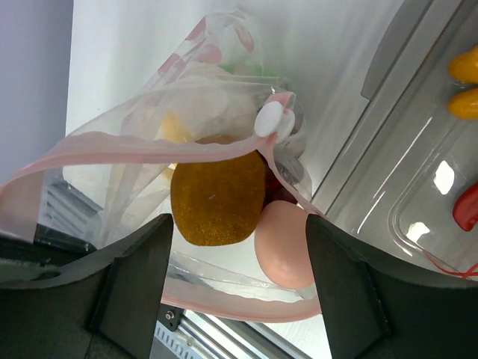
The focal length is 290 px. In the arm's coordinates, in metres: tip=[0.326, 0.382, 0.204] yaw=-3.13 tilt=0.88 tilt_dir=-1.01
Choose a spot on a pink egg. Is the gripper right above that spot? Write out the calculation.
Pink egg: at (281, 242)
Going straight down, the gripper lands at: (277, 203)
Offset right in the picture ≈ 0.007 m
Offset up in the picture ≈ -0.022 m
Picture right, in the arm's axes = (cos(yaw), sin(yaw)) = (cos(-3.13), sin(-3.13)) = (-1.000, -0.012)
Picture up, in the arm's axes = (-sin(yaw), cos(yaw)) = (0.012, -1.000)
Move = offset right * picture right + offset up * picture up = 0.007 * (-1.000, -0.012) + (-0.022) * (0.012, -1.000) = (-0.007, 0.022) m
New position = tip + move = (0.326, 0.382) + (-0.007, 0.022) = (0.319, 0.404) m
Distance to move = sqrt((-0.007)^2 + 0.022^2) = 0.023 m
Lined up (within 0.02 m)? 0.023 >= 0.02, so no
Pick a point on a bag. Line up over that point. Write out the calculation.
Bag: at (103, 149)
Going straight down, the gripper lands at: (277, 203)
Offset right in the picture ≈ -0.018 m
Offset up in the picture ≈ 0.038 m
Picture right, in the arm's axes = (cos(yaw), sin(yaw)) = (cos(-3.13), sin(-3.13)) = (-1.000, -0.012)
Picture up, in the arm's axes = (-sin(yaw), cos(yaw)) = (0.012, -1.000)
Move = offset right * picture right + offset up * picture up = -0.018 * (-1.000, -0.012) + 0.038 * (0.012, -1.000) = (0.018, -0.038) m
New position = tip + move = (0.326, 0.382) + (0.018, -0.038) = (0.344, 0.344) m
Distance to move = sqrt(0.018^2 + (-0.038)^2) = 0.042 m
Lined up already (within 0.02 m)? 0.042 >= 0.02, so no
